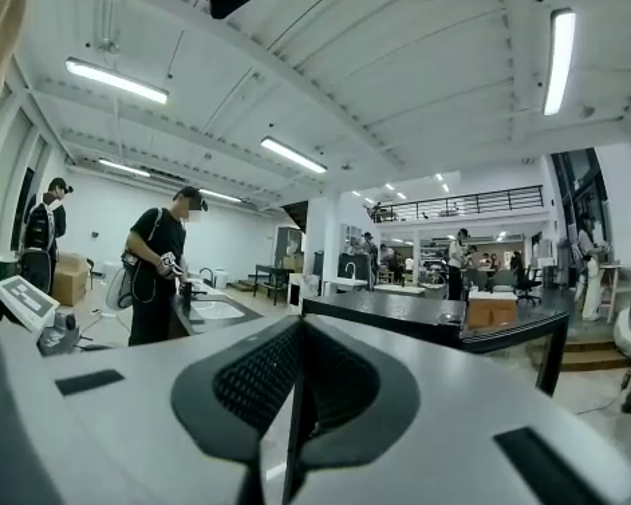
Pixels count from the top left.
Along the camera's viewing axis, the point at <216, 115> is 84.1 inches out.
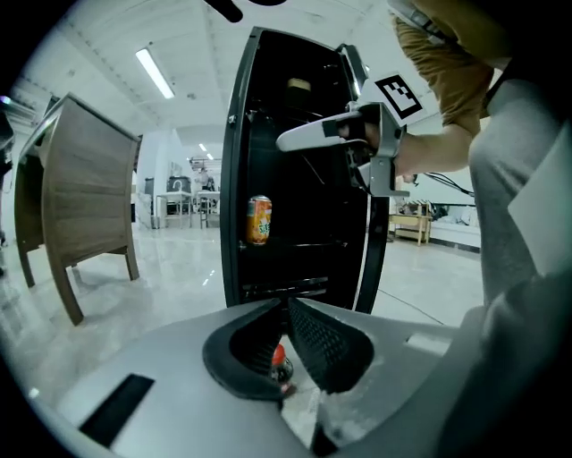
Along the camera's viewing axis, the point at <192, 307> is 16.8 inches out.
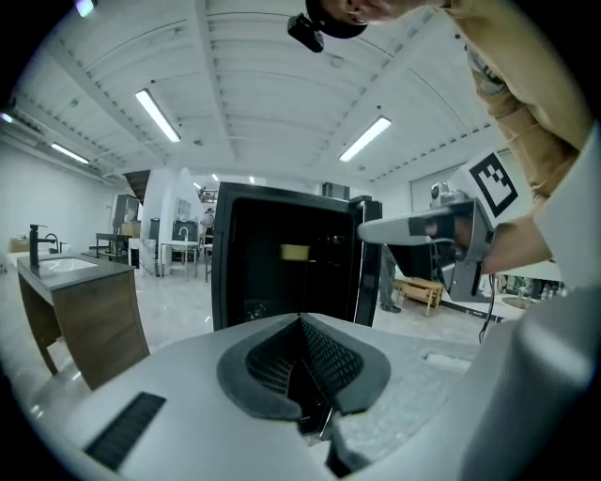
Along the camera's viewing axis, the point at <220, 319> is 11.3 inches out.
